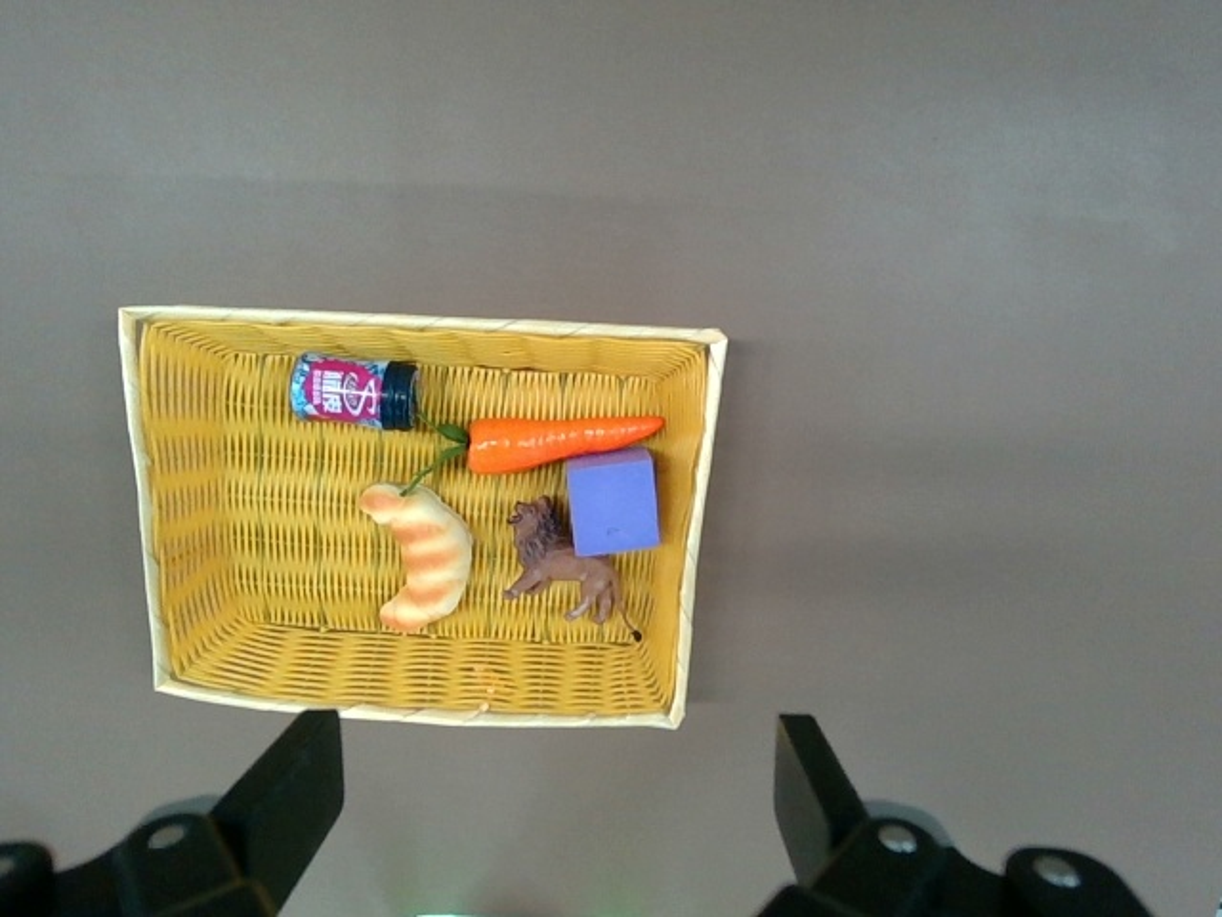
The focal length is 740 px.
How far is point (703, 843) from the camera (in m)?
0.637
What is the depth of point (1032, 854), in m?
0.100
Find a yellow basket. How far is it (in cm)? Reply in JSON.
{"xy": [270, 574], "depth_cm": 57.2}
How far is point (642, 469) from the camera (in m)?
0.500
